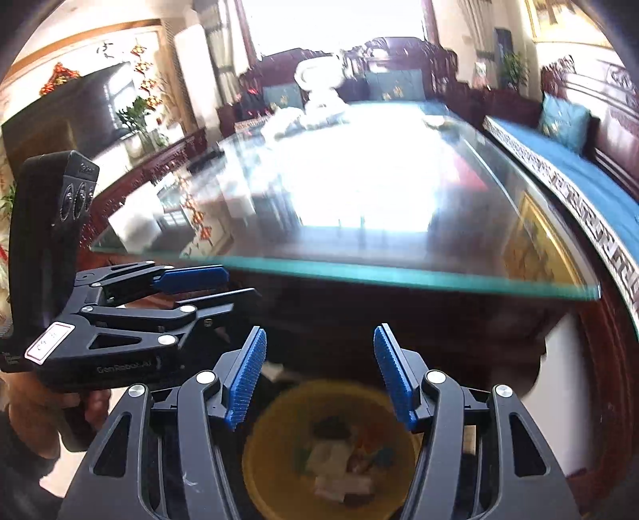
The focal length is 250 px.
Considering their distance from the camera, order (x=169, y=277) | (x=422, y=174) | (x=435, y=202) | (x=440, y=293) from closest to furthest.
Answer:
(x=169, y=277) < (x=440, y=293) < (x=435, y=202) < (x=422, y=174)

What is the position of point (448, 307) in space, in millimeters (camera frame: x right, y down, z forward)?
(127, 38, 213)

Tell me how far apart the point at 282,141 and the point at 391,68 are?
6.344 feet

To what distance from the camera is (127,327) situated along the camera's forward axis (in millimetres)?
86

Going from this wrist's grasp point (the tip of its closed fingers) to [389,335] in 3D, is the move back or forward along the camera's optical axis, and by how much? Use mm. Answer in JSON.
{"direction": "back", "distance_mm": 28}

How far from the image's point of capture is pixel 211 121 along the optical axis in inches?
83.62

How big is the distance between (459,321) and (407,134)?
0.51 metres

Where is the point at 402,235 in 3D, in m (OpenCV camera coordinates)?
(0.089, -0.035, 0.245)

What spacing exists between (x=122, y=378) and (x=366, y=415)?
0.45 m

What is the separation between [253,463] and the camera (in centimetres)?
29.4

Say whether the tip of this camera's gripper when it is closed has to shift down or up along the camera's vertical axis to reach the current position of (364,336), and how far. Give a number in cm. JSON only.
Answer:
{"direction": "down", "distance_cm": 4.8}

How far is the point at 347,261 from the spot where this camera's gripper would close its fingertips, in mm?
115

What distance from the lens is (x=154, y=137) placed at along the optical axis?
1.77 meters

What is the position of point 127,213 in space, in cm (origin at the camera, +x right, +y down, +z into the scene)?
(-38.2, -11.0, 37.5)

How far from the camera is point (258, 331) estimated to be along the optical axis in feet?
0.36

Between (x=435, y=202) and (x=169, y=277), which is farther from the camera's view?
(x=435, y=202)

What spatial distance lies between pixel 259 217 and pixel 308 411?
34.4cm

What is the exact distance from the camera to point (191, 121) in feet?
7.18

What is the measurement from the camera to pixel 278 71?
6.197 ft

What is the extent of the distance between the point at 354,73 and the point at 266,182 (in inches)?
87.45

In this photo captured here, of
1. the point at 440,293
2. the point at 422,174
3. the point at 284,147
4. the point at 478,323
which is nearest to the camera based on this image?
the point at 440,293

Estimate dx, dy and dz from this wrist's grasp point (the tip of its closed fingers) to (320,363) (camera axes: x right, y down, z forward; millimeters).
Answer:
(2, 109, 230)

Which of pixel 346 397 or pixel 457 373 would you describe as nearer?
pixel 457 373

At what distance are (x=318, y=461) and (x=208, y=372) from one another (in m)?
0.56

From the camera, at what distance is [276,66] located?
6.089 ft

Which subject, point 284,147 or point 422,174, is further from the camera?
point 284,147

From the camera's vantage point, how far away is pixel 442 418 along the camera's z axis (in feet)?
0.17
